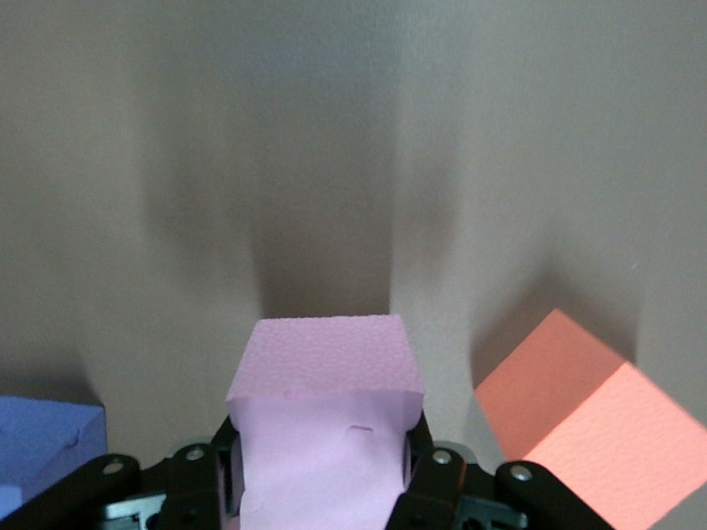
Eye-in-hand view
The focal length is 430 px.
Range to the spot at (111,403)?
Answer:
22.8 centimeters
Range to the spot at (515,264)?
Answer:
20.6 centimeters
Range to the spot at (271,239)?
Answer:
20.6 centimeters
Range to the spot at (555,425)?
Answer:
16.0 centimeters
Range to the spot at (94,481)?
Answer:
10.0 centimeters
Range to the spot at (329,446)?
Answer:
13.0 centimeters
